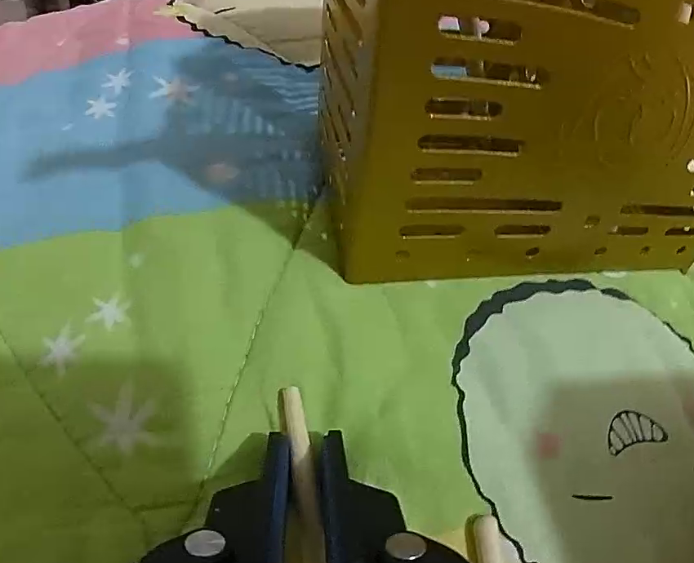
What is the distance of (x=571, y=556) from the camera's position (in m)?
0.108

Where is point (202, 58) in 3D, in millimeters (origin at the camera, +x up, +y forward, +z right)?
(106, 214, -65)

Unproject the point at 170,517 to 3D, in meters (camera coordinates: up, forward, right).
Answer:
(-0.057, 0.107, -0.042)

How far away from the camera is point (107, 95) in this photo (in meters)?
0.196

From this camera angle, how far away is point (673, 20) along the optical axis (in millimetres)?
92

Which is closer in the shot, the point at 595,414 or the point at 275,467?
the point at 275,467

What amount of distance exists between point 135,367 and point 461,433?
90 mm

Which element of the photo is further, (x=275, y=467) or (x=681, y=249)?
(x=681, y=249)

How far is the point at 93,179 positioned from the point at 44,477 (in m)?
0.108

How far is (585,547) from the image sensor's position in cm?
11.0

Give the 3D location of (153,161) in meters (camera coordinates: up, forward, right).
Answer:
(0.046, 0.174, -0.071)

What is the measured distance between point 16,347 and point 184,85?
13.3 centimetres

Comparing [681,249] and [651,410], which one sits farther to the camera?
[681,249]

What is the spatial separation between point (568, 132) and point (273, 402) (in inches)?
4.13

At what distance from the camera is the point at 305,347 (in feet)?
0.452

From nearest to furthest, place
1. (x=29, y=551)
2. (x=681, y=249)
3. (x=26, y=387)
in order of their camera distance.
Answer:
(x=29, y=551), (x=26, y=387), (x=681, y=249)

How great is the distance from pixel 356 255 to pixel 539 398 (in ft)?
0.220

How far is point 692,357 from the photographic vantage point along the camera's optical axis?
0.152 meters

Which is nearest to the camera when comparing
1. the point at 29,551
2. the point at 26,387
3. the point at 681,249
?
the point at 29,551

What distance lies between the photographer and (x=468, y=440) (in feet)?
0.411

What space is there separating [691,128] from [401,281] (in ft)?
0.347

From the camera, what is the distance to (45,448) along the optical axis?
4.39 inches

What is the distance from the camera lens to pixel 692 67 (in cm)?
10.3
